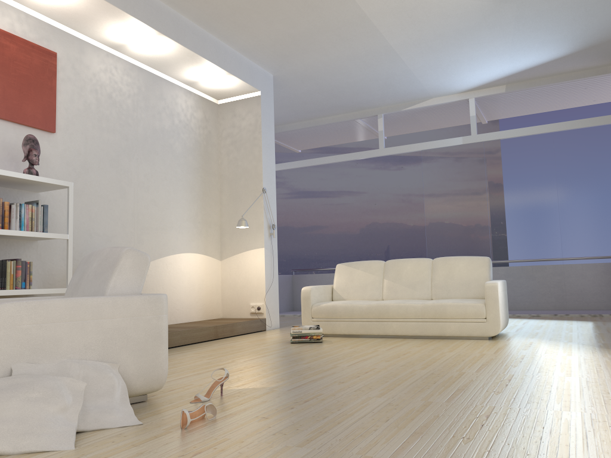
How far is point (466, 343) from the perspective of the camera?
16.2 feet

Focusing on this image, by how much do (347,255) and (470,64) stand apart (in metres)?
7.29

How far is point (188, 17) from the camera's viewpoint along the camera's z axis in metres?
5.88

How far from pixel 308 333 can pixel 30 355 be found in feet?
10.8

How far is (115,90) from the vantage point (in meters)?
5.81

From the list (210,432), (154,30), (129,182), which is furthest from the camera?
(129,182)

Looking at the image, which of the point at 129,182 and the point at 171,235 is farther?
the point at 171,235

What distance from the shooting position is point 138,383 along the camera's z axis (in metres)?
2.74

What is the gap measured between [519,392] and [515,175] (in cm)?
596

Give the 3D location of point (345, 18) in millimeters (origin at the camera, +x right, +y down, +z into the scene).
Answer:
(450, -2391, 5998)

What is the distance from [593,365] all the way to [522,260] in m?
4.64

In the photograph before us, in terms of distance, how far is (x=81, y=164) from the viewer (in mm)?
5333

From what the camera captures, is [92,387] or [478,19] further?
[478,19]

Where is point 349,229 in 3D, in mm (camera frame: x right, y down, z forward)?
(1162, 24, 14022)

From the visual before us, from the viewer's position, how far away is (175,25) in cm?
570

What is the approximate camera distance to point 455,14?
5997mm

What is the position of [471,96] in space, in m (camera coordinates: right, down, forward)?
(2.66, -2.12, 8.48)

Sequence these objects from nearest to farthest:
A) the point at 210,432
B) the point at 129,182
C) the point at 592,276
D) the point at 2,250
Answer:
the point at 210,432
the point at 2,250
the point at 129,182
the point at 592,276

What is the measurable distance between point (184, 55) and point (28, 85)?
1796 mm

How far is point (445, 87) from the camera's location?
8308 mm

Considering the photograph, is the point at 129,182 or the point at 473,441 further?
the point at 129,182

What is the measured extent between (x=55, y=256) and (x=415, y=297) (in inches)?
149

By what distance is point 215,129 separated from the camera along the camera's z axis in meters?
7.44
